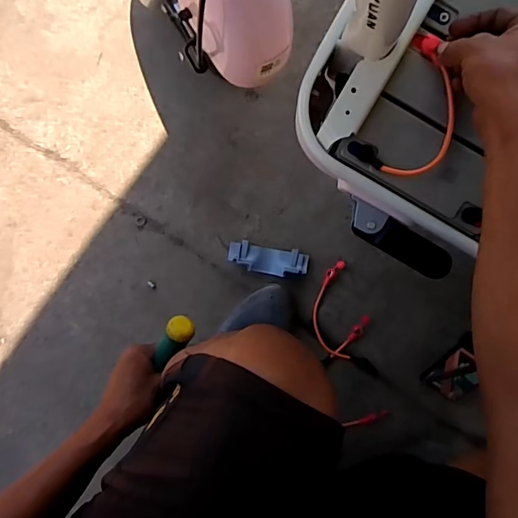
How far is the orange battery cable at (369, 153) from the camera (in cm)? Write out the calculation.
Edge pixels: (437, 36), (362, 162)
Physical size ≈ 14.8 cm
Size in pixels = √((437 - 362)² + (162 - 36)²) = 147 px
Focal length ≈ 440 px
Depth = focal length · physical size / size in pixels = 440 · 14.8 / 147 = 44.3 cm
